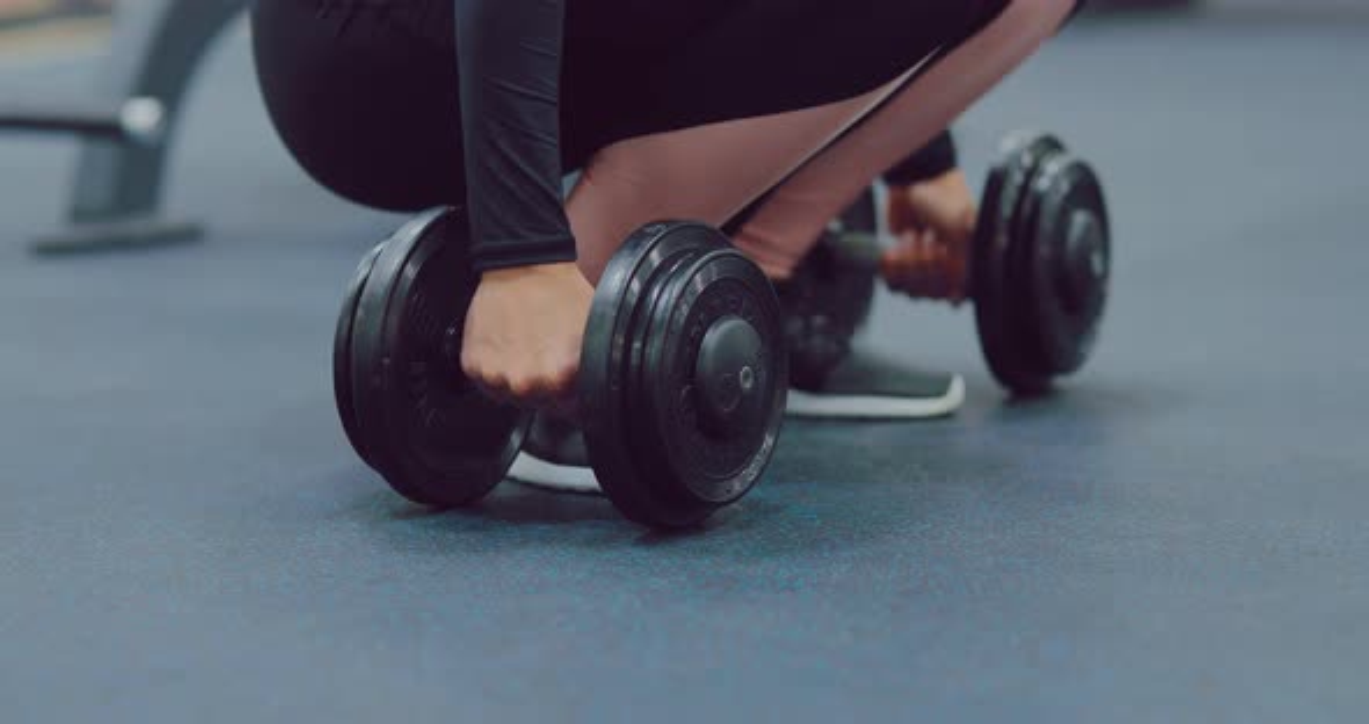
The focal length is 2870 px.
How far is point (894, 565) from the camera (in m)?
1.745
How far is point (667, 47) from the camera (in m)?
1.851
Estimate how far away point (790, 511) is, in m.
1.859
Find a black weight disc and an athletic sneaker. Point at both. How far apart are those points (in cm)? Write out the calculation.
Black weight disc: at (681, 374), depth ~ 174.0 cm
Athletic sneaker: at (878, 391), depth ~ 213.5 cm
Difference across the image ~ 14.7 cm
Depth difference = 213.5 - 174.0 = 39.5 cm
Distance = sqrt(difference across the image**2 + depth difference**2) = sqrt(14.7**2 + 39.5**2) = 42.1 cm
